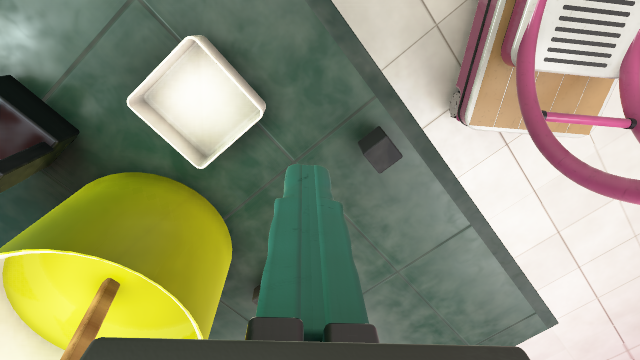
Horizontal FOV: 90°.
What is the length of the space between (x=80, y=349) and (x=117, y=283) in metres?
0.096

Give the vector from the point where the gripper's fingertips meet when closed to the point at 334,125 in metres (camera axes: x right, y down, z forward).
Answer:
(0.027, -0.077, 0.288)

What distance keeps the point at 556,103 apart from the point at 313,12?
1098 millimetres

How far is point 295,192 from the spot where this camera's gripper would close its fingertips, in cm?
3.5

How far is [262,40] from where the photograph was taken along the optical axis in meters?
0.404

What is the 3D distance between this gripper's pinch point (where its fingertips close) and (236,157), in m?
0.323

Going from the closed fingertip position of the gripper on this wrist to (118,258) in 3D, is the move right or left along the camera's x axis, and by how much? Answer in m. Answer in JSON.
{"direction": "left", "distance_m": 0.193}

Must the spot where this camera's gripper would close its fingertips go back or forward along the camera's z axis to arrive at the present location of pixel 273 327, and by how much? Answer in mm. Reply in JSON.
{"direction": "back", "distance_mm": 98}

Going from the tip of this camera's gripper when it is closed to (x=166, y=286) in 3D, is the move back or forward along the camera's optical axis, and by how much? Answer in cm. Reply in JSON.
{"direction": "forward", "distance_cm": 16.6}

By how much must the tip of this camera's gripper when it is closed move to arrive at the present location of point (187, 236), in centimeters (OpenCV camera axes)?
(-16.0, 7.2, 23.8)

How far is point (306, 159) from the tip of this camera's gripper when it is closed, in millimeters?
310

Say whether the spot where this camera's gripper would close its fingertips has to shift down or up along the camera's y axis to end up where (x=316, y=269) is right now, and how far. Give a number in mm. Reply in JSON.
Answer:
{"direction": "down", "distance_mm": 26}

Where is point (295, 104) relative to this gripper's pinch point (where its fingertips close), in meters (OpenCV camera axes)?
(-0.027, -0.103, 0.272)

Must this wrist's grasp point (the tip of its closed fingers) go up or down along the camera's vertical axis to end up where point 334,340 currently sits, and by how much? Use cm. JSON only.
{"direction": "down", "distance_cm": 3.6}

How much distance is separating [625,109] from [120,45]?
1298 millimetres

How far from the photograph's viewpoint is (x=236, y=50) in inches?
16.04

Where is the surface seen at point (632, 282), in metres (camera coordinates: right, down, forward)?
(1.726, 0.566, 1.775)

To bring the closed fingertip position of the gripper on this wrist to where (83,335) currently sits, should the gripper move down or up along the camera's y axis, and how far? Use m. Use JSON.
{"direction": "down", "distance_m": 0.159}

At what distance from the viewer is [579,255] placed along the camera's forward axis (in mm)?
1669

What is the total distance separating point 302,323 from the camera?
0.240ft
